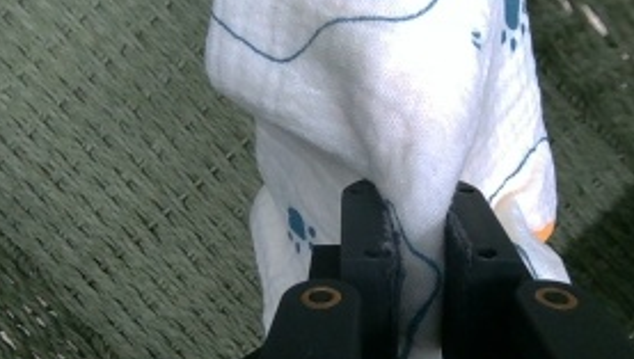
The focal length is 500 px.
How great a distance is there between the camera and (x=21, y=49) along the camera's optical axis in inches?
10.30

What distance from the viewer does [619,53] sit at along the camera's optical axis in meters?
0.159

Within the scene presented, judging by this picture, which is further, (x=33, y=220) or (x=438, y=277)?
(x=33, y=220)

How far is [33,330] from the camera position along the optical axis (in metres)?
0.232

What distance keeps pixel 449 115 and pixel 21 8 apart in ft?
0.831

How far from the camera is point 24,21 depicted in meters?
0.261

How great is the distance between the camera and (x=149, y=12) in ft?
0.827

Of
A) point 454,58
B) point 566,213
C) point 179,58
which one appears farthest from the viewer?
point 179,58

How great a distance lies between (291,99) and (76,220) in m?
0.196

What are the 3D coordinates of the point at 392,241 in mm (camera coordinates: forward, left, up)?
(85, -13, -11)

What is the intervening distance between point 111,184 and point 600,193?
9.34 inches

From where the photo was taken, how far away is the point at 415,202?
0.293 feet

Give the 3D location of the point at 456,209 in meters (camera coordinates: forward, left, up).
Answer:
(0.091, -0.026, -0.006)

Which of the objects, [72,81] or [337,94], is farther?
[72,81]

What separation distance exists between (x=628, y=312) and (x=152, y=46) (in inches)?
10.34

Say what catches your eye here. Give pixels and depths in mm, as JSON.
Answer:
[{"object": "printed cloth", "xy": [383, 62], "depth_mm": 87}]

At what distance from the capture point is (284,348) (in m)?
0.062

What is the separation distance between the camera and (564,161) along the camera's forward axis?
225mm
